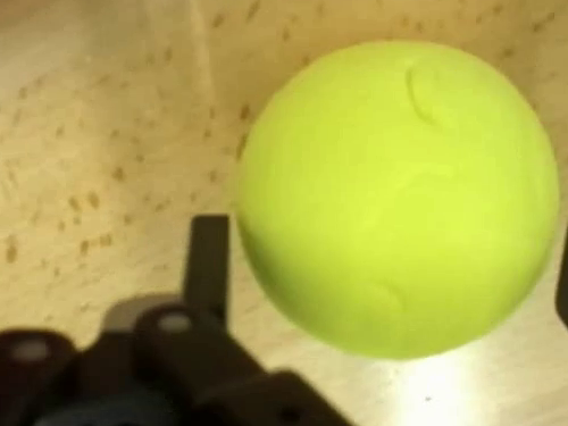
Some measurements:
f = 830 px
Exceeds 10cm in width: the green ball at (x=397, y=167)? Write 1 for yes and 0 for no. -> 0
the depth at the green ball at (x=397, y=167), in cm? Digits only. -> 13.8
